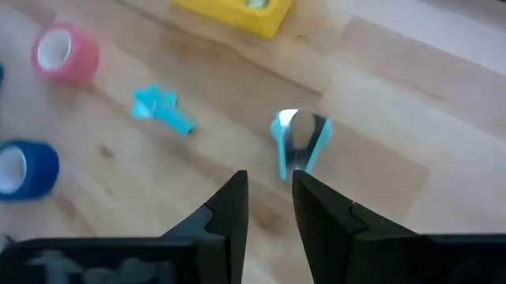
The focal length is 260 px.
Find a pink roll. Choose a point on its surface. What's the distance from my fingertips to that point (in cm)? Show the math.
Where the fingertips would meet: at (276, 184), depth: about 10.9 cm
Pink roll: at (66, 48), depth: about 26.5 cm
Ahead = object depth - fingertip depth = 26.5 - 10.9 = 15.6 cm
Right of the fingertips: about -20.3 cm
Down from the fingertips: about -11.4 cm
Distance = sqrt(ahead^2 + right^2 + down^2) = sqrt(15.6^2 + (-20.3)^2 + (-11.4)^2) = 28.0 cm
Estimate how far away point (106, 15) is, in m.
0.284
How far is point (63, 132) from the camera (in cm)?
27.1
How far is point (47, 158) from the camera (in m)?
0.254
